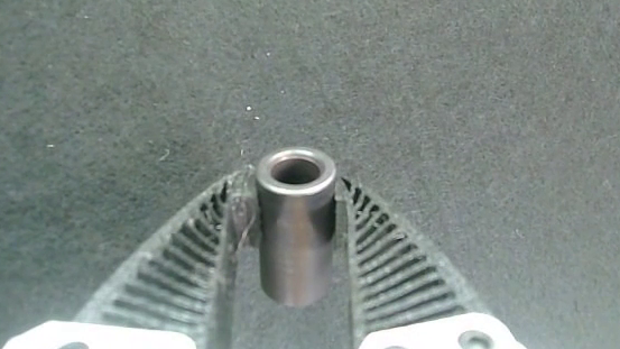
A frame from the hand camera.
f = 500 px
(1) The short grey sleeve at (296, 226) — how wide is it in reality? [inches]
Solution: 0.7 in
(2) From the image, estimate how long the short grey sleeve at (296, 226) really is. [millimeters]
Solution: 41 mm
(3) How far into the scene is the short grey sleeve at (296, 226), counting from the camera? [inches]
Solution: 4.7 in
